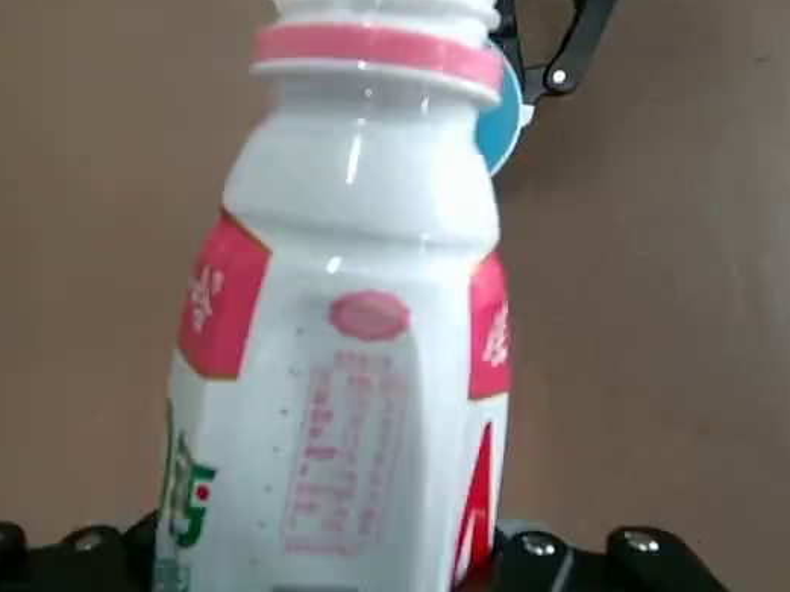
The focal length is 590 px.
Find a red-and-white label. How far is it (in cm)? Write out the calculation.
Pixel: (231, 261)
Opposite edges: (201, 374), (241, 226)
Apparent span = √((241 - 201)² + (374 - 226)²) = 153 px
Real span ≈ 2.3 cm
Depth = focal length × real span / apparent span = 590 × 2.3 / 153 = 8.9 cm
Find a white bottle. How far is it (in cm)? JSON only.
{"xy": [338, 383], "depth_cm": 8.5}
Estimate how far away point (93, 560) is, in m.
0.095
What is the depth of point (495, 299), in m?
0.095
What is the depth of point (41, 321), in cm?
25.9
